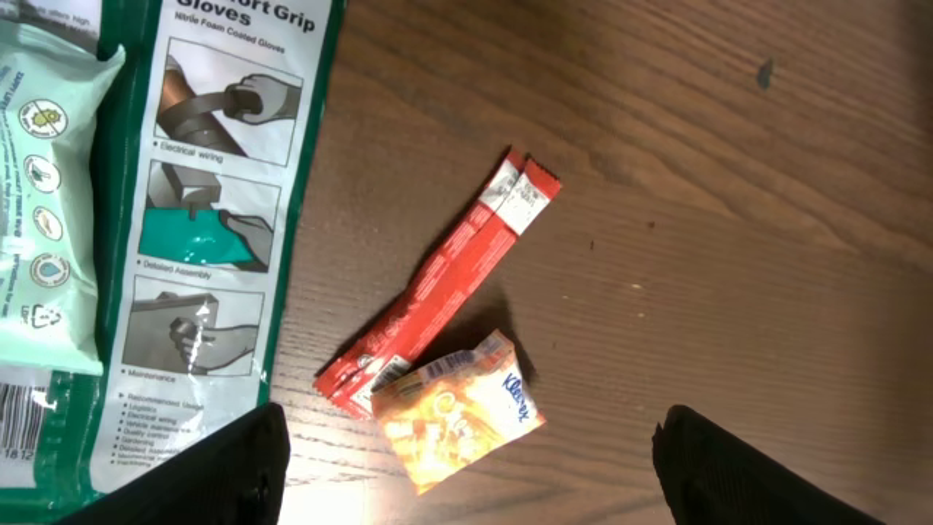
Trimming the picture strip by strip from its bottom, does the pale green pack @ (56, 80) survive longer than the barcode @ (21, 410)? yes
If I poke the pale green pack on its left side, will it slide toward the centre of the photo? yes
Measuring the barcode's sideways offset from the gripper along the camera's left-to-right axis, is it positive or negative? negative
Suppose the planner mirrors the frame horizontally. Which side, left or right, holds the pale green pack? right
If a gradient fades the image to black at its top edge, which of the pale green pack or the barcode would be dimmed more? the pale green pack
